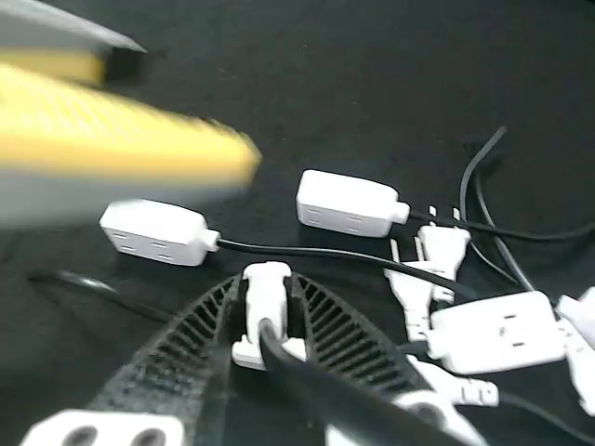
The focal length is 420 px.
Query: The white plug near (x=356, y=206) length?
A) 4.7 in
B) 1.1 in
C) 2.2 in
D) 0.5 in
Result: C)
Query: Camera-to-white plug near (x=356, y=206) range?
A) 8.2 in
B) 5.2 in
C) 20.5 in
D) 13.0 in
Result: A)
